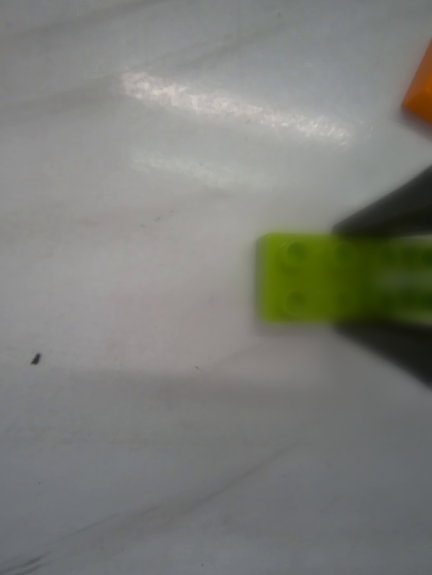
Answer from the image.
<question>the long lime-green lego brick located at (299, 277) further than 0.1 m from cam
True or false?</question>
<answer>false</answer>
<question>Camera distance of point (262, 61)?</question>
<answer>around 0.084 m</answer>
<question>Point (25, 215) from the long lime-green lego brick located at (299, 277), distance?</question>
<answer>around 0.088 m</answer>
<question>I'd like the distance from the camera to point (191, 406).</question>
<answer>around 0.098 m</answer>
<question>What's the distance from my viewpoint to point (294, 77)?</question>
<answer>around 0.087 m</answer>
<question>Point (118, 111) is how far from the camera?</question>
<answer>around 0.079 m</answer>
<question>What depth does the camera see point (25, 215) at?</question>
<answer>around 0.078 m</answer>
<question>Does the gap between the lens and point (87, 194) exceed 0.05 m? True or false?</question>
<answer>true</answer>
